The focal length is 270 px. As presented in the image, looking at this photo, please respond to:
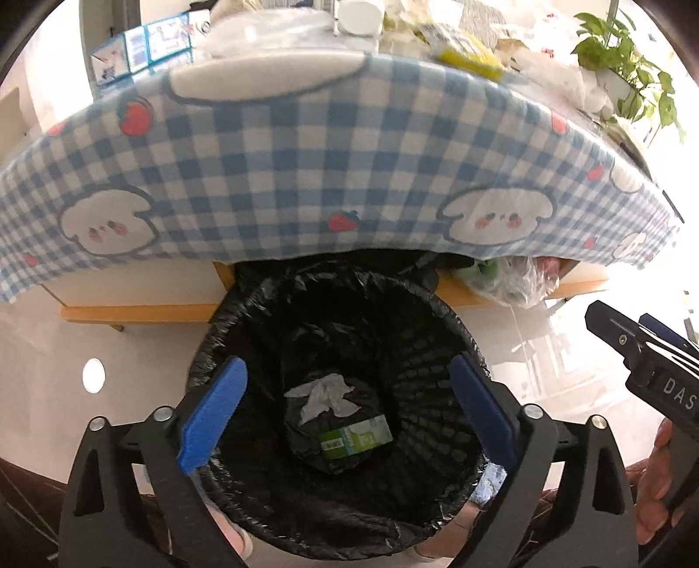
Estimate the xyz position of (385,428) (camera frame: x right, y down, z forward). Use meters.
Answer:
(0.059, 0.223, 0.378)

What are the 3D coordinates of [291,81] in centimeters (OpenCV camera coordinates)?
(-2.7, -9.9, 10.0)

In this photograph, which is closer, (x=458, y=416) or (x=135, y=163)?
(x=135, y=163)

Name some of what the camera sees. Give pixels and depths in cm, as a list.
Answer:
- black-lined trash bin (245, 305): 24.0 cm

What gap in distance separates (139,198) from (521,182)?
0.920 feet

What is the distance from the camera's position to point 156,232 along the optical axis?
6.57 inches

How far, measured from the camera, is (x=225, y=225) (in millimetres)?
175

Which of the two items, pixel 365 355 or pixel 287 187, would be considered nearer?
pixel 287 187

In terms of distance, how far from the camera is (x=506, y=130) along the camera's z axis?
5.01 inches

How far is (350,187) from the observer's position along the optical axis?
0.165m

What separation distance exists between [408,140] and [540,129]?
0.319 ft

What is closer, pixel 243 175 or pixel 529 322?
pixel 243 175

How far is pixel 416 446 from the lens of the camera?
0.299 m

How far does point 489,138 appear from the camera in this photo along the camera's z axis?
0.437ft

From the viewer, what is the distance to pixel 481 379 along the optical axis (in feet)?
0.279

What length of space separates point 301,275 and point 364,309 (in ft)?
0.275

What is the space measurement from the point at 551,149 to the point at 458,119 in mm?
85

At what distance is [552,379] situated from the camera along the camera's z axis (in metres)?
0.508
